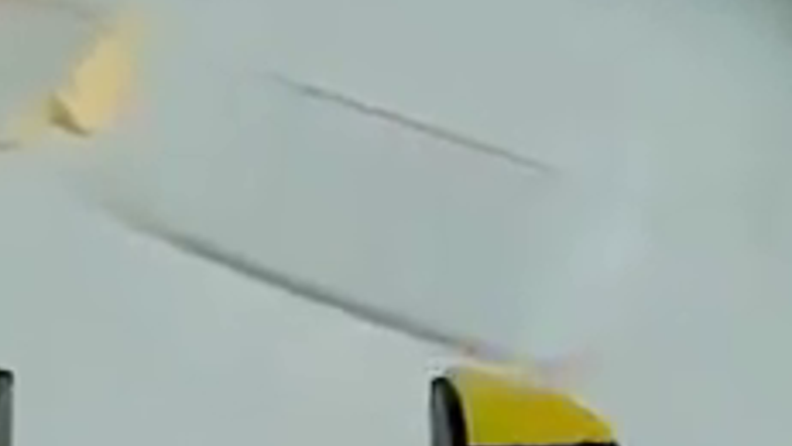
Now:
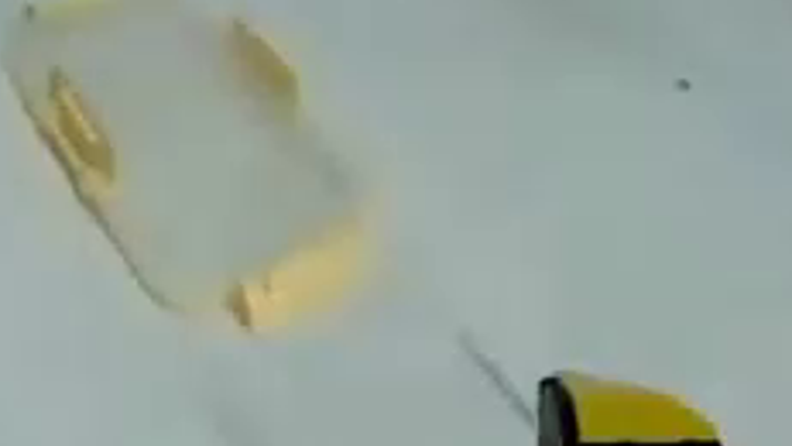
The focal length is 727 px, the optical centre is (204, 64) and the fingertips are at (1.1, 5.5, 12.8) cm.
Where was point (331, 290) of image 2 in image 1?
[130, 80]
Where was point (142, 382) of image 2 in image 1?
[21, 202]
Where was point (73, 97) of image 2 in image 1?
out of view
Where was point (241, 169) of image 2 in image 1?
[9, 30]
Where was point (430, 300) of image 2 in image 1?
[213, 59]
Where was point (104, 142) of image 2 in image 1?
out of view
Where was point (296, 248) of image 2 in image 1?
[78, 64]
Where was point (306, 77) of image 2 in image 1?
out of view
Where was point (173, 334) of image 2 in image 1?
[19, 161]
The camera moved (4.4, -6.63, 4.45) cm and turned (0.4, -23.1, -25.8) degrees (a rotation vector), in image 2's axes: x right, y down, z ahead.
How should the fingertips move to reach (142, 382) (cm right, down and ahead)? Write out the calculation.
In image 1: (21, 202)
Lens distortion: too large to triangulate
Depth by eye ≈ 23.7 cm
Right of the camera ≈ -2.2 cm
Down from the camera ≈ 11.1 cm
Offset = (right, down, depth) - fingertips = (-2.2, 11.1, 23.7) - (1.1, 5.5, 12.8) = (-3.3, 5.6, 10.9) cm
Would closing now pinch that exact spot? no
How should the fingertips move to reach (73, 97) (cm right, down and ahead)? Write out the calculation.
In image 1: out of view, so can't triangulate
Depth by eye ≈ 29.6 cm
Right of the camera = (x - centre x) × depth / focal length = (73 - 204) × 29.6 / 727 = -5.3 cm
Down from the camera = (y - centre y) × depth / focal length = (97 - 64) × 29.6 / 727 = 1.3 cm
Offset = (right, down, depth) - fingertips = (-5.3, 1.3, 29.6) - (1.1, 5.5, 12.8) = (-6.4, -4.2, 16.8) cm
Would closing now pinch that exact spot? no
